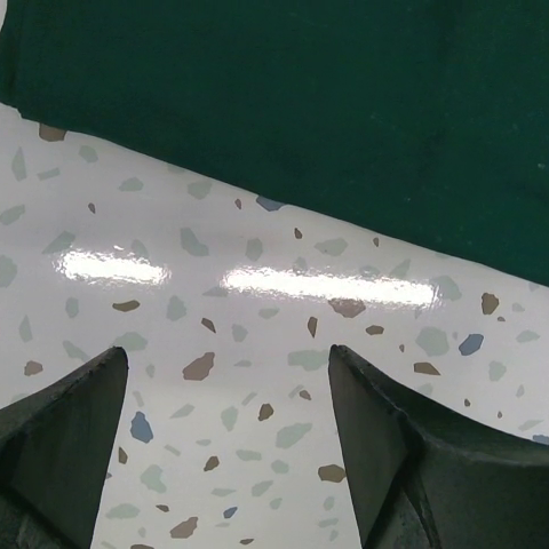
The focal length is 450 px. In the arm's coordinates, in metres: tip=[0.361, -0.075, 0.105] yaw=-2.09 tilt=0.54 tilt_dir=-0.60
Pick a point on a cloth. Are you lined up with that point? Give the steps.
Cloth: pixel (440, 125)
Spot straight below the gripper: (226, 273)
Gap right in the image ≈ 0.102 m
Gap up in the image ≈ 0.076 m
Image right, in the arm's axes = (cos(yaw), sin(yaw)) = (cos(-2.09), sin(-2.09)) = (-0.496, -0.868)
Image up, in the arm's axes = (-sin(yaw), cos(yaw)) = (0.868, -0.496)
Move = gap right × image right + gap up × image up = 0.102 × (-0.496, -0.868) + 0.076 × (0.868, -0.496) = (0.015, -0.126) m
New position = tip + move = (0.361, -0.075) + (0.015, -0.126) = (0.376, -0.201) m
Length of the move = √(0.015² + (-0.126)²) = 0.127 m
Lined up (within 0.02 m)? 0.127 ≥ 0.02, so no
